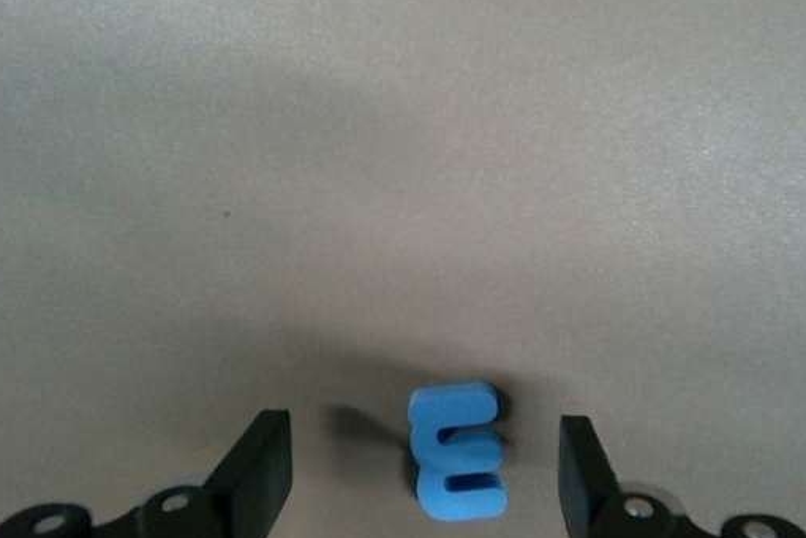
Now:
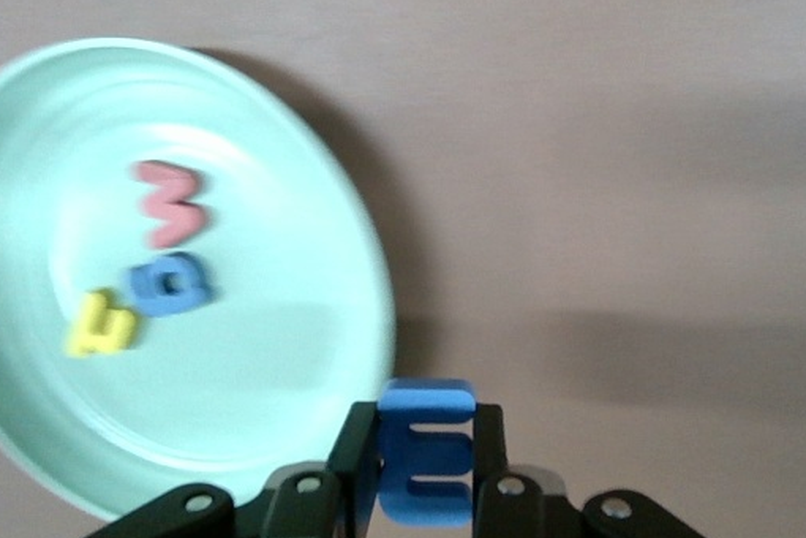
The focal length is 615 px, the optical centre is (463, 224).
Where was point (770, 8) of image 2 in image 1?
out of view
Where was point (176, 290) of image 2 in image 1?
out of view
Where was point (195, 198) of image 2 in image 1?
out of view
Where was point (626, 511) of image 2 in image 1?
on the gripper
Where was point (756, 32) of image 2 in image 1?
out of view
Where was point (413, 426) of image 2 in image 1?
moved
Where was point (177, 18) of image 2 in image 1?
out of view
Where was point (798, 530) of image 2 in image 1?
out of view
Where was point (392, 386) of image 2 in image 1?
moved
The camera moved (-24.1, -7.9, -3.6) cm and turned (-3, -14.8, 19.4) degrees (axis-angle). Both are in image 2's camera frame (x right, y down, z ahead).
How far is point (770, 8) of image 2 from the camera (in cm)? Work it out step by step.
Match in image 1: out of view, so can't triangulate
Depth by eye ~ 19.9 cm
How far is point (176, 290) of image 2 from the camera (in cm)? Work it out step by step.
Match in image 1: out of view, so can't triangulate
Depth by eye ~ 24.9 cm
